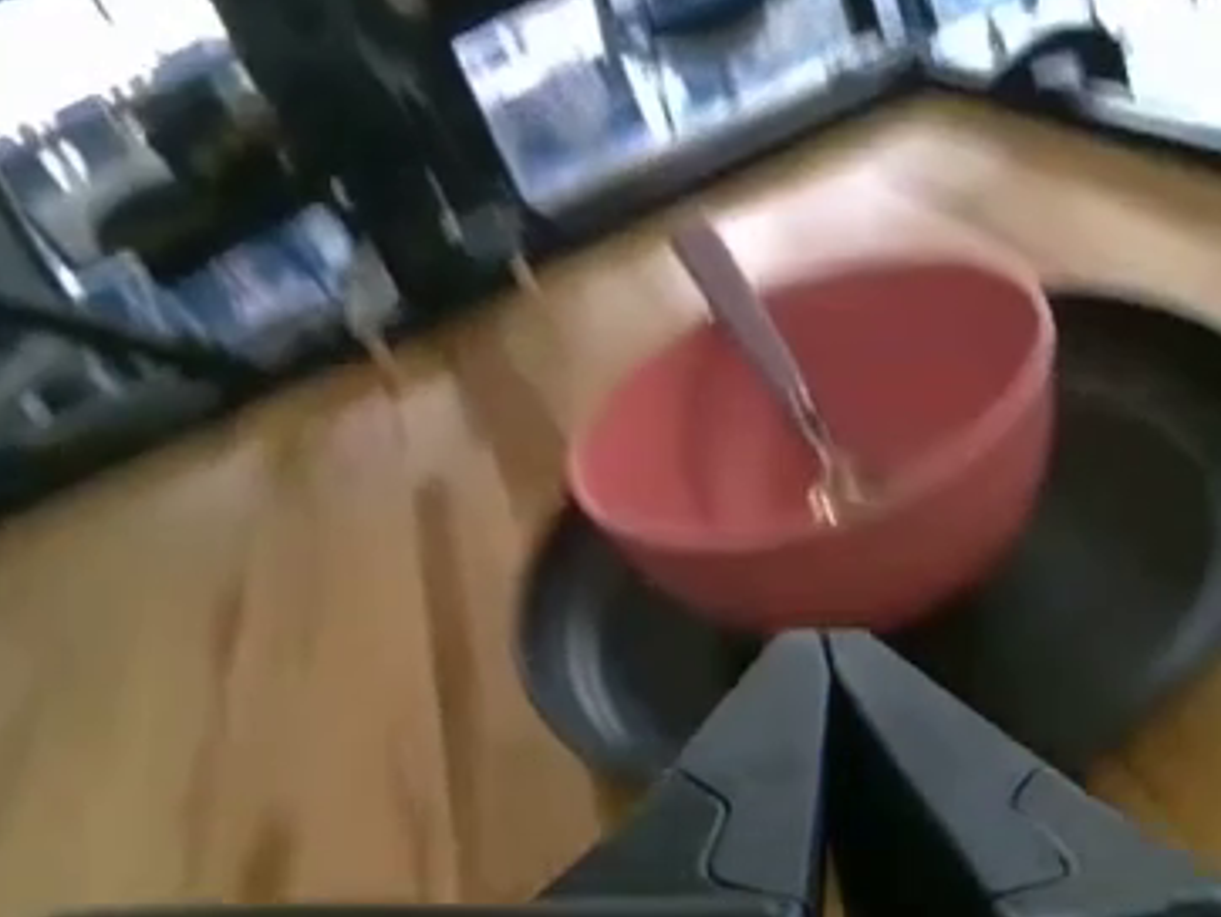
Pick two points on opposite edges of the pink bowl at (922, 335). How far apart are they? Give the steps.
Physical size ≈ 14.6 cm
Edge pixels: (575, 445), (1047, 445)
Size in pixels = 1047 - 575 = 472 px
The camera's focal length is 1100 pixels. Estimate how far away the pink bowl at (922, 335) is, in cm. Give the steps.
Depth = focal length × physical size / size in pixels = 1100 × 14.6 / 472 = 34.0 cm
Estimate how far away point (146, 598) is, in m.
0.56
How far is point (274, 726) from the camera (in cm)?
42.4
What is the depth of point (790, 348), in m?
0.39
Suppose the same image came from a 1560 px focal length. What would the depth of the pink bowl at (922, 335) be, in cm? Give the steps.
Depth = focal length × physical size / size in pixels = 1560 × 14.6 / 472 = 48.3 cm
